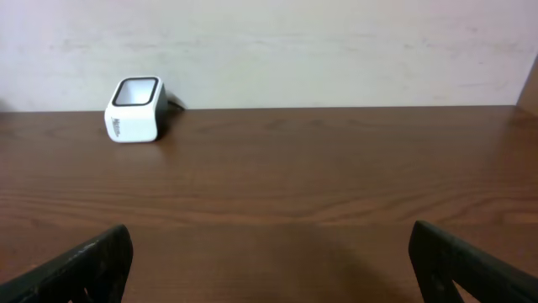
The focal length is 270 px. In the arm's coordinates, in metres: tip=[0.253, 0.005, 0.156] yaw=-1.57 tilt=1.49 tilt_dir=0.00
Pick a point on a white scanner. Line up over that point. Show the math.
White scanner: at (134, 109)
Spot straight below the gripper: below the image
Offset right in the image ≈ -0.227 m
Offset up in the image ≈ 0.366 m
Image right, in the arm's axes = (cos(yaw), sin(yaw)) = (cos(-1.57), sin(-1.57)) = (0.001, -1.000)
Image up, in the arm's axes = (-sin(yaw), cos(yaw)) = (1.000, 0.001)
Move = offset right × image right + offset up × image up = -0.227 × (0.001, -1.000) + 0.366 × (1.000, 0.001) = (0.366, 0.227) m
New position = tip + move = (0.253, 0.005) + (0.366, 0.227) = (0.619, 0.232) m
Distance to move = √(0.366² + 0.227²) = 0.431 m
Lined up already (within 0.02 m)? 0.431 ≥ 0.02, so no
